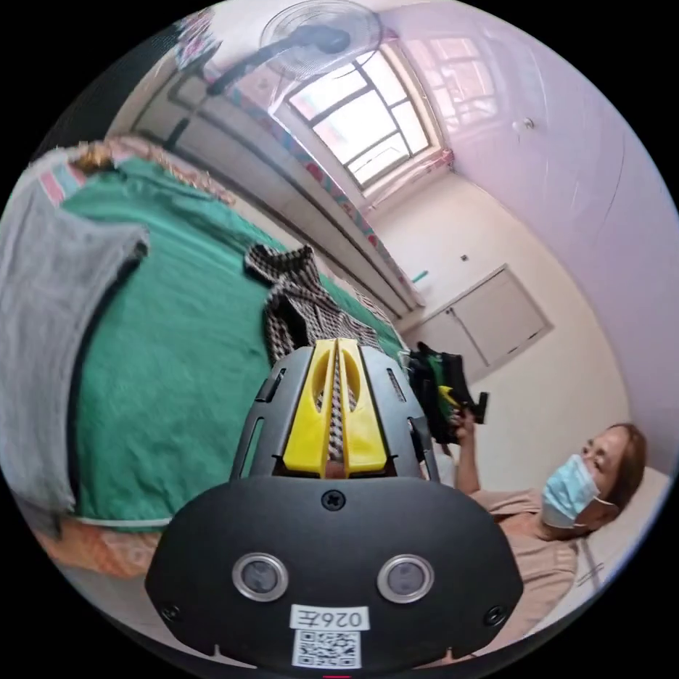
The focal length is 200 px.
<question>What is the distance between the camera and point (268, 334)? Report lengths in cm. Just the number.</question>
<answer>46.7</answer>
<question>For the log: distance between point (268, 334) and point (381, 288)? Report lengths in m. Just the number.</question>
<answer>2.450</answer>
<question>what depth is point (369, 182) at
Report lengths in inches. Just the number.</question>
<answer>141.2</answer>
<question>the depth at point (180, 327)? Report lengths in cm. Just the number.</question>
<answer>30.1</answer>
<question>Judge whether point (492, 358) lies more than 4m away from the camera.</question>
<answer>No.</answer>
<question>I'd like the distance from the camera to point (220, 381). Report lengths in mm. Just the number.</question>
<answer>316</answer>
